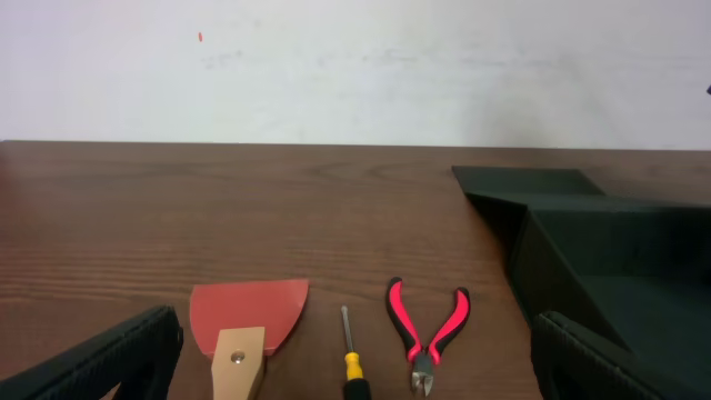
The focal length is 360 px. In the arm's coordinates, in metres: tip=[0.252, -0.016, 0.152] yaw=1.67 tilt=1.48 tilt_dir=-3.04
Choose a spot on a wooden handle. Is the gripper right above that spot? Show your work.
Wooden handle: pixel (238, 359)
Going straight down, the gripper lands: below the picture
Offset right in the picture ~ -0.082 m
Offset up in the picture ~ 0.097 m
Picture right, in the arm's axes = (cos(yaw), sin(yaw)) = (cos(1.67), sin(1.67)) = (-0.099, 0.995)
Picture up, in the arm's axes = (-sin(yaw), cos(yaw)) = (-0.995, -0.099)
Move = offset right * picture right + offset up * picture up = -0.082 * (-0.099, 0.995) + 0.097 * (-0.995, -0.099) = (-0.088, -0.091) m
New position = tip + move = (0.252, -0.016) + (-0.088, -0.091) = (0.164, -0.107) m
Length of the move = sqrt((-0.088)**2 + (-0.091)**2) = 0.127 m
Lined up (within 0.02 m)? 0.127 >= 0.02, so no
